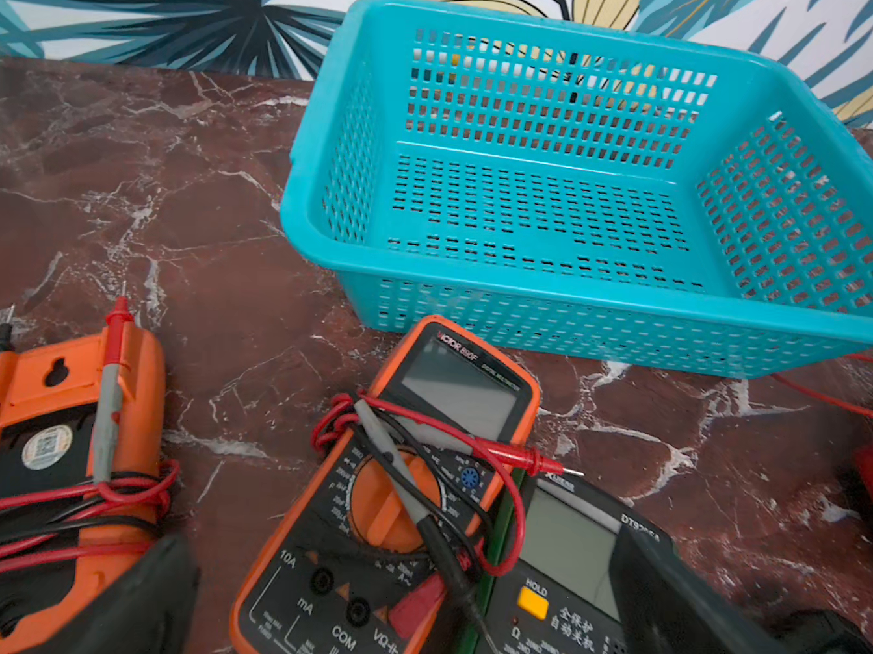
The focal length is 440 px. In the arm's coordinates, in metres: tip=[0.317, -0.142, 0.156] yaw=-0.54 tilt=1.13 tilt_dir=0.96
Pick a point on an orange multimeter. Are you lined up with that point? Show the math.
Orange multimeter: at (342, 560)
Going straight down, the gripper lands at: (364, 601)
Error right in the picture: about -0.010 m
Error up in the picture: about 0.014 m
Picture right, in the arm's axes = (cos(yaw), sin(yaw)) = (cos(-0.54), sin(-0.54)) = (0.858, -0.514)
Picture up, in the arm's axes = (-sin(yaw), cos(yaw)) = (0.514, 0.858)
Move = error right * picture right + error up * picture up = -0.010 * (0.858, -0.514) + 0.014 * (0.514, 0.858) = (-0.001, 0.017) m
Goal = tip + move = (0.317, -0.142) + (-0.001, 0.017) = (0.316, -0.125) m
Distance to move = sqrt((-0.001)^2 + 0.017^2) = 0.017 m
Lined up (within 0.02 m)? 0.017 < 0.02, so yes
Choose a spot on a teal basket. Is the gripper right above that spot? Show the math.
Teal basket: at (597, 192)
Going straight down, the gripper lands at: (364, 601)
Error right in the picture: about 0.199 m
Error up in the picture: about 0.299 m
Picture right, in the arm's axes = (cos(yaw), sin(yaw)) = (cos(-0.54), sin(-0.54)) = (0.858, -0.514)
Picture up, in the arm's axes = (-sin(yaw), cos(yaw)) = (0.514, 0.858)
Move = error right * picture right + error up * picture up = 0.199 * (0.858, -0.514) + 0.299 * (0.514, 0.858) = (0.324, 0.154) m
Goal = tip + move = (0.317, -0.142) + (0.324, 0.154) = (0.641, 0.012) m
Distance to move = sqrt(0.324^2 + 0.154^2) = 0.359 m
Lined up (within 0.02 m)? 0.359 >= 0.02, so no
